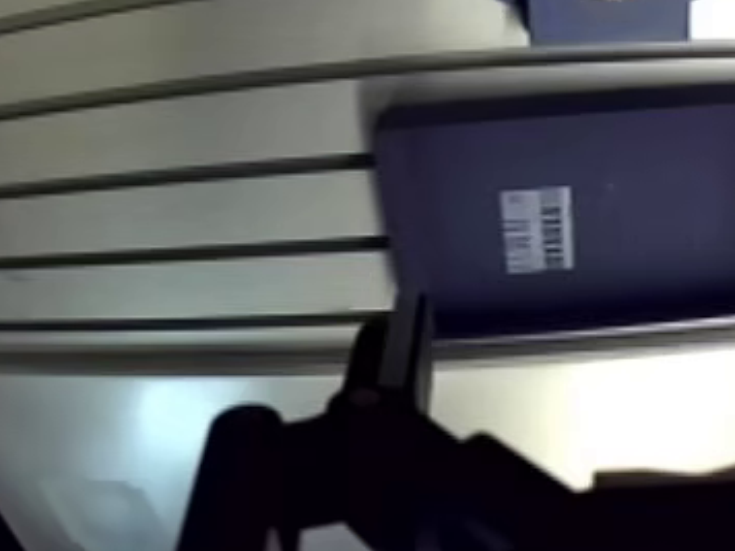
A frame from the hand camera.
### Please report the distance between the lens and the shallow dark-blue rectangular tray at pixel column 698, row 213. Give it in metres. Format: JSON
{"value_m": 0.417}

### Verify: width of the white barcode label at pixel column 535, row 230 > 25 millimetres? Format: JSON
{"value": true}

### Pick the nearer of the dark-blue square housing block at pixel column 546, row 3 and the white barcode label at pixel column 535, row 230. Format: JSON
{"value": "dark-blue square housing block"}

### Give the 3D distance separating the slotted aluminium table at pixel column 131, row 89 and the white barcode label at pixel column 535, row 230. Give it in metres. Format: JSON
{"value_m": 0.231}

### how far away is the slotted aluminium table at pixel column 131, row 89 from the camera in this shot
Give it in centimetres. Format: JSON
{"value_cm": 39.2}

